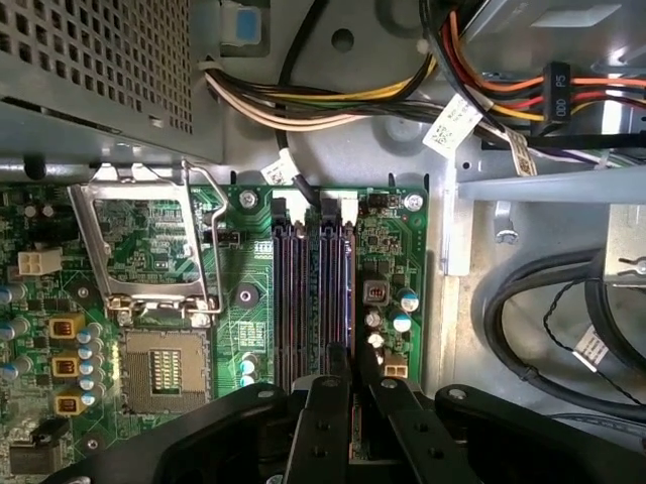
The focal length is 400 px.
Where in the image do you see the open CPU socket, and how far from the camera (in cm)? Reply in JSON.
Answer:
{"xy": [163, 368], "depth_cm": 18.5}

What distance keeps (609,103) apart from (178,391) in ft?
0.77

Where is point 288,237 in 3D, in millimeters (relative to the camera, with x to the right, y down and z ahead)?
(-15, -4, 165)

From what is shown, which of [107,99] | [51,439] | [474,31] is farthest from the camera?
[51,439]

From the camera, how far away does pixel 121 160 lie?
14.2 cm

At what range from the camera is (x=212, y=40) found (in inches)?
6.44

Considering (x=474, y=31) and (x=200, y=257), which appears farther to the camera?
(x=200, y=257)

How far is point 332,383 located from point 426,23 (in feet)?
0.37

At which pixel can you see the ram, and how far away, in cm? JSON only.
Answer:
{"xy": [346, 292], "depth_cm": 16.3}

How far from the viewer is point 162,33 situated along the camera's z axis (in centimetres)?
11.7

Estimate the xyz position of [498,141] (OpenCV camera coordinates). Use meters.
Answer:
(0.073, -0.044, 0.166)

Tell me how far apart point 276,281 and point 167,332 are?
58 mm

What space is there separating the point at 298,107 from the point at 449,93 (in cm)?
6.5

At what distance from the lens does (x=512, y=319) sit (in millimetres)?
196

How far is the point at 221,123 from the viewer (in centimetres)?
17.8

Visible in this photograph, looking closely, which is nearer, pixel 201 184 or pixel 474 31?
pixel 474 31

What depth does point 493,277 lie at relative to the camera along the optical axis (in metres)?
0.19

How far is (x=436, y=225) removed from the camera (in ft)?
0.60

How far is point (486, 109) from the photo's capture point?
0.453ft
